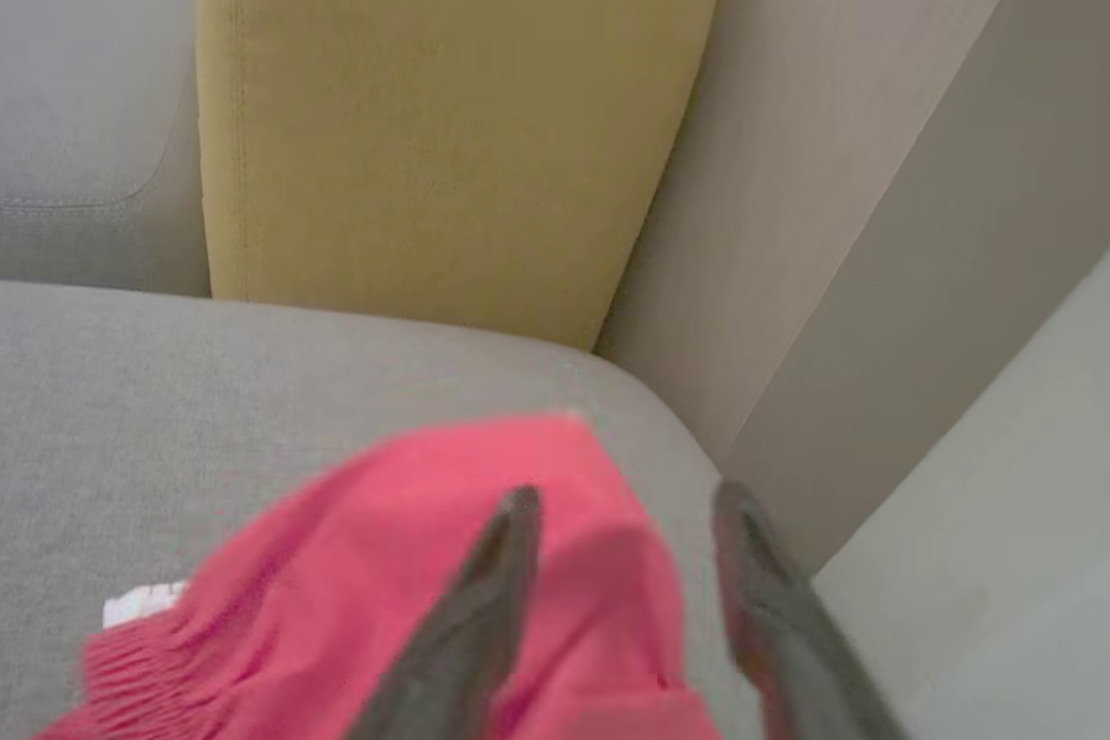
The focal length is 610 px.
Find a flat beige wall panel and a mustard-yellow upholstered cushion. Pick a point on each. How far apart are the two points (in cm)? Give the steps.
Flat beige wall panel: at (851, 208), depth ≈ 34.0 cm
Mustard-yellow upholstered cushion: at (443, 134), depth ≈ 37.7 cm
Offset across the image ≈ 24.7 cm
Depth offset = 37.7 - 34.0 = 3.7 cm
Distance = sqrt(offset across the image^2 + depth offset^2) = sqrt(24.7^2 + 3.7^2) = 25.0 cm
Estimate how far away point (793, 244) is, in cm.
37.6
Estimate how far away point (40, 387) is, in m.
0.231
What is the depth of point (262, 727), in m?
0.151
